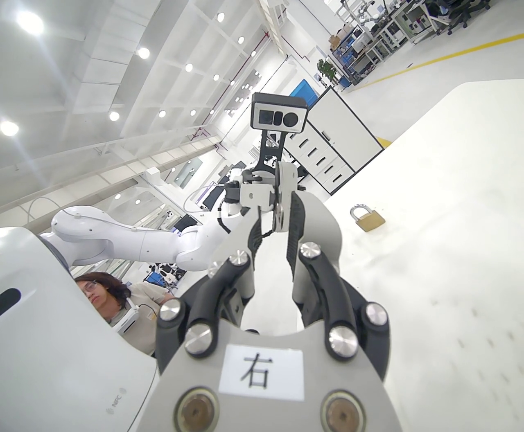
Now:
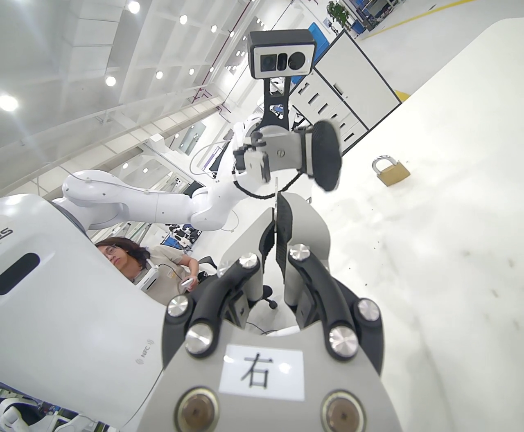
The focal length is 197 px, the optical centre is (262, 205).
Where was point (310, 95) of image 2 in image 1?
[301, 140]
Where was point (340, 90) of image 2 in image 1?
[328, 137]
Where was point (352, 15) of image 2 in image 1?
[339, 72]
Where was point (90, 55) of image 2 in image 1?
[97, 91]
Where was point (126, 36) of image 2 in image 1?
[134, 78]
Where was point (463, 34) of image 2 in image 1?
[438, 88]
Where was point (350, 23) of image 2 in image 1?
[337, 78]
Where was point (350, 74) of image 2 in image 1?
[336, 123]
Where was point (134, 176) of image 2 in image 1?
[125, 207]
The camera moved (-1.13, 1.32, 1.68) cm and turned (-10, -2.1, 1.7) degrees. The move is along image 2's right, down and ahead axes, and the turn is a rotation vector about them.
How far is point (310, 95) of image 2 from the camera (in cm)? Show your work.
Match in image 1: (301, 140)
Lens distortion: small
Corrected for the turn = (301, 140) rotated by (10, 2.1, -1.7) degrees = (309, 97)
Parallax in y = 97 − 95 = 2 px, too small to triangulate
Depth by eye ≈ 175.7 cm
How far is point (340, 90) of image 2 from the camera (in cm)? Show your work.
Match in image 1: (328, 137)
Lens distortion: small
Corrected for the turn = (328, 137) rotated by (10, 2.1, -1.7) degrees = (339, 92)
Parallax in y = 92 − 90 = 2 px, too small to triangulate
Depth by eye ≈ 169.8 cm
